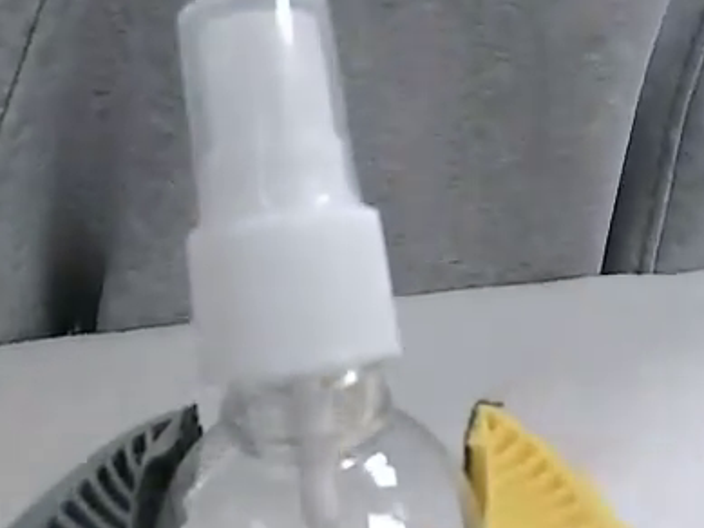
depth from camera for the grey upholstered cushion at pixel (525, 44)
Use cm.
around 28.3 cm
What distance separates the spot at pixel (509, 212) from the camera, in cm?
around 32.6 cm
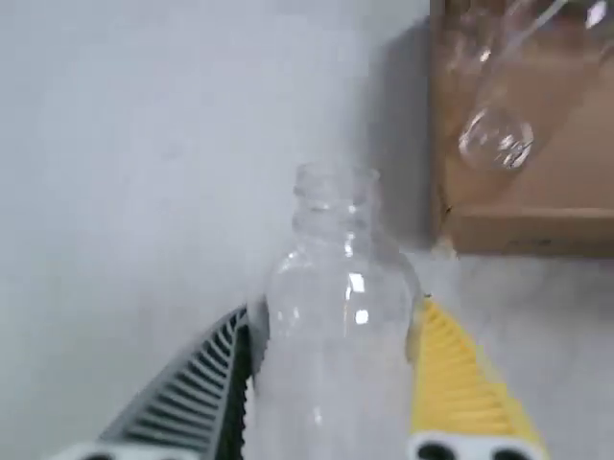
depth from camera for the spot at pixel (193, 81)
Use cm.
around 26.5 cm
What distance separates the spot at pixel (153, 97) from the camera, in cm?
around 26.7 cm
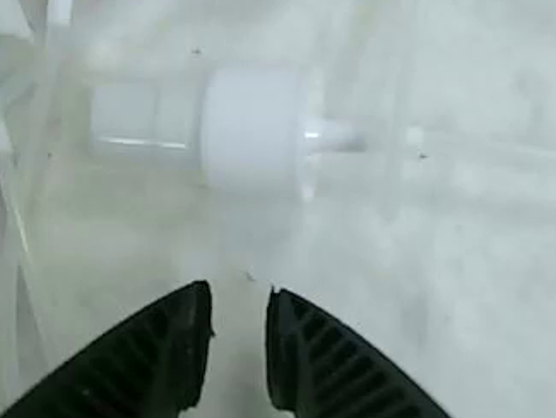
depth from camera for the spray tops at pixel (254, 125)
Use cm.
around 15.5 cm
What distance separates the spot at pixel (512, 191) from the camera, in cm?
around 16.7 cm
